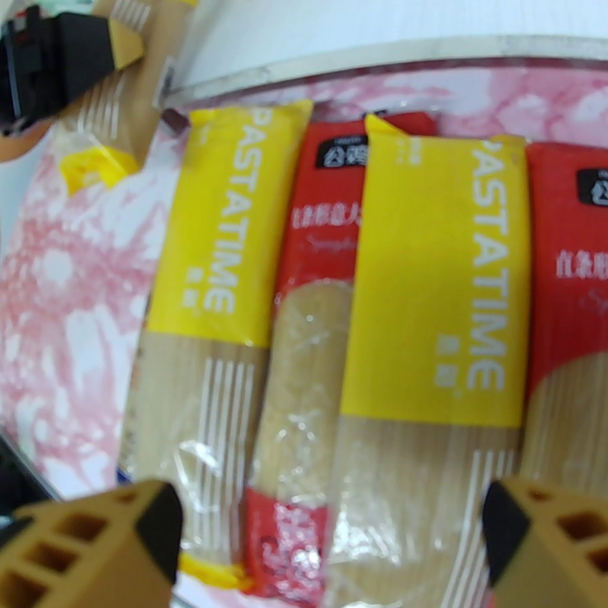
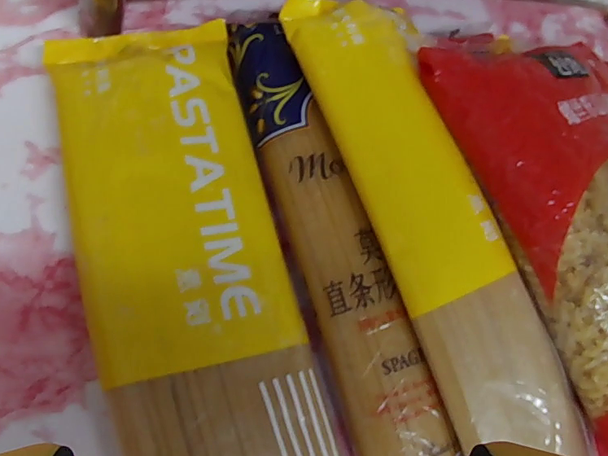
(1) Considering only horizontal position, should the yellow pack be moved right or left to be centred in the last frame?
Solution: right
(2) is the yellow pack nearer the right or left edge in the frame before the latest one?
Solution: right
